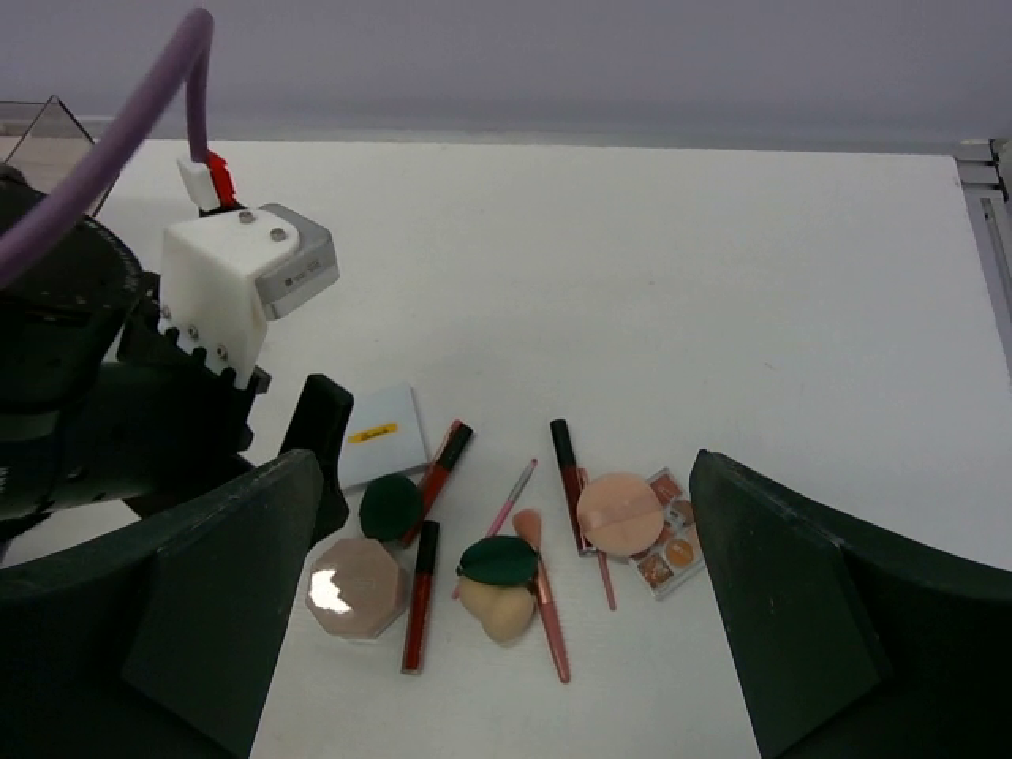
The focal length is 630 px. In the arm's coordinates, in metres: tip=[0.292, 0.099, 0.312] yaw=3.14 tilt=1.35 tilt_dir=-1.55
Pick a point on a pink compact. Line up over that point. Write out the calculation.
Pink compact: pixel (620, 513)
Where the gripper would land: (554, 622)
Error right in the picture ≈ 0.049 m
Error up in the picture ≈ 0.069 m
Picture right, in the arm's axes = (cos(yaw), sin(yaw)) = (cos(3.14), sin(3.14)) = (-1.000, 0.002)
Picture up, in the arm's axes = (-sin(yaw), cos(yaw)) = (-0.002, -1.000)
Move = error right * picture right + error up * picture up = 0.049 * (-1.000, 0.002) + 0.069 * (-0.002, -1.000) = (-0.049, -0.069) m
Target = tip + move = (0.292, 0.099) + (-0.049, -0.069) = (0.243, 0.030) m
Length of the move = sqrt((-0.049)^2 + (-0.069)^2) = 0.085 m
Lined up to begin with (within 0.02 m)? 0.085 >= 0.02, so no
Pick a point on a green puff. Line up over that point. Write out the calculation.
Green puff: pixel (500, 560)
Where the gripper would land: (554, 622)
Error right in the picture ≈ -0.033 m
Error up in the picture ≈ 0.037 m
Picture right, in the arm's axes = (cos(yaw), sin(yaw)) = (cos(3.14), sin(3.14)) = (-1.000, 0.002)
Picture up, in the arm's axes = (-sin(yaw), cos(yaw)) = (-0.002, -1.000)
Move = error right * picture right + error up * picture up = -0.033 * (-1.000, 0.002) + 0.037 * (-0.002, -1.000) = (0.033, -0.037) m
Target = tip + move = (0.292, 0.099) + (0.033, -0.037) = (0.325, 0.062) m
Length of the move = sqrt(0.033^2 + (-0.037)^2) = 0.050 m
Lined up to begin with (within 0.02 m)? 0.050 >= 0.02, so no
